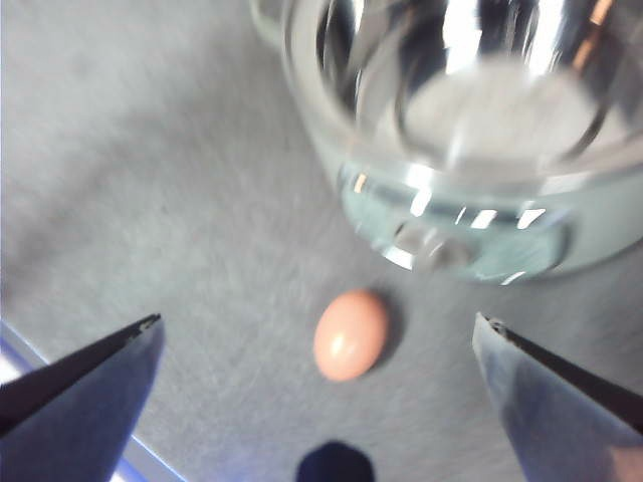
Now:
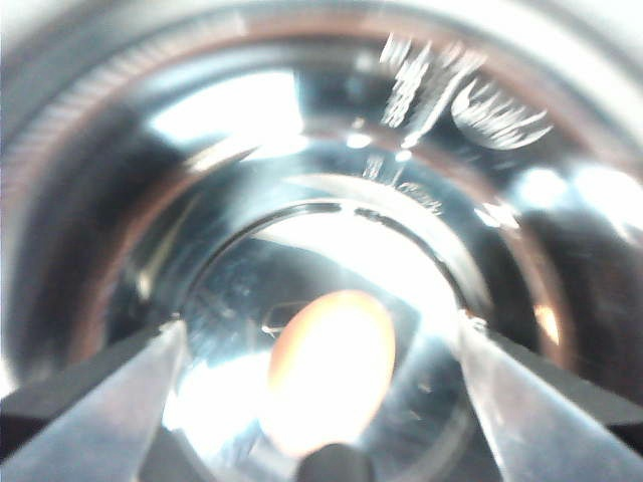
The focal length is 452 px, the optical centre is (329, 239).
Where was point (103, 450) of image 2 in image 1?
on the gripper
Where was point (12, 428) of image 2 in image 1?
on the gripper
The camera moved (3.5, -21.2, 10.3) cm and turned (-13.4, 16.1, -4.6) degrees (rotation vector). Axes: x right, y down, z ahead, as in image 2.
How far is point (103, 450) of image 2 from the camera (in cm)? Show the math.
In image 1: it moves with the camera, so can't triangulate
Depth by eye ~ 6.2 cm
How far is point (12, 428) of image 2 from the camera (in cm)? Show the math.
In image 1: it moves with the camera, so can't triangulate
Depth by eye ~ 5.4 cm
